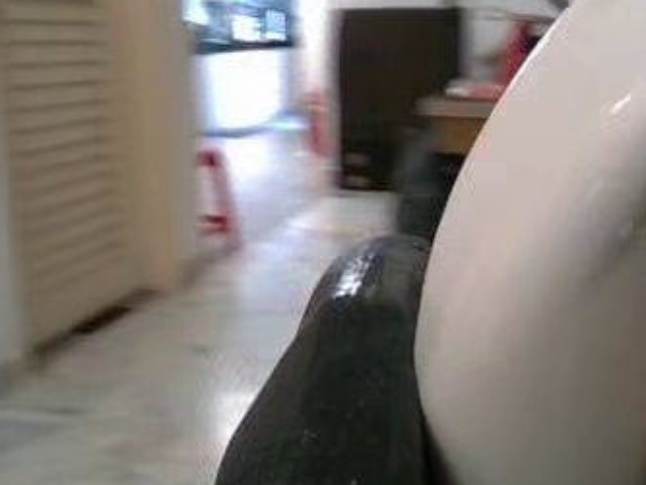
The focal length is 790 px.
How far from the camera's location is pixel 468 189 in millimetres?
61

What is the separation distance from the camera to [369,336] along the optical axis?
0.209 ft

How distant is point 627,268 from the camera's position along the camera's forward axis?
0.174ft

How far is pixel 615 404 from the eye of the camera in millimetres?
56

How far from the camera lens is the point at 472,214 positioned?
0.06 meters

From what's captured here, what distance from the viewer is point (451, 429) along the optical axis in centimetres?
5.9

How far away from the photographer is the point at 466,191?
2.42 inches

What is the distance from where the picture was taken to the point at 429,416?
60 mm

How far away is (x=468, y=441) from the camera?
5.9 centimetres
